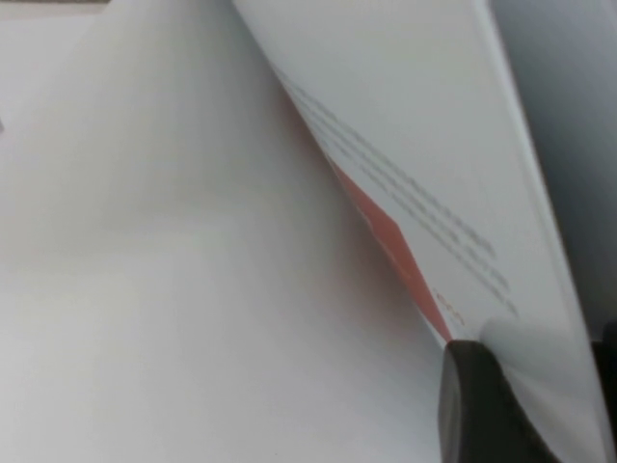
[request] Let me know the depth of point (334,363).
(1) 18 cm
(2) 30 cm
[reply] 1
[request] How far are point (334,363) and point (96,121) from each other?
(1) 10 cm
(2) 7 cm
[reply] 1
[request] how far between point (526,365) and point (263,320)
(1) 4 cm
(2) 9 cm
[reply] 2
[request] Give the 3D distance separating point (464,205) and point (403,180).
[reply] 2 cm
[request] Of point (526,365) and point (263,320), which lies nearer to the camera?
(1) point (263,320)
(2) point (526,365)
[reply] 2
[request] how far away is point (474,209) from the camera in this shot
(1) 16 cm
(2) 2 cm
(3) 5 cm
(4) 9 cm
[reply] 4
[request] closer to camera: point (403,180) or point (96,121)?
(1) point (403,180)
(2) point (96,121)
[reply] 1
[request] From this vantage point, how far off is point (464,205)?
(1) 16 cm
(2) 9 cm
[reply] 2
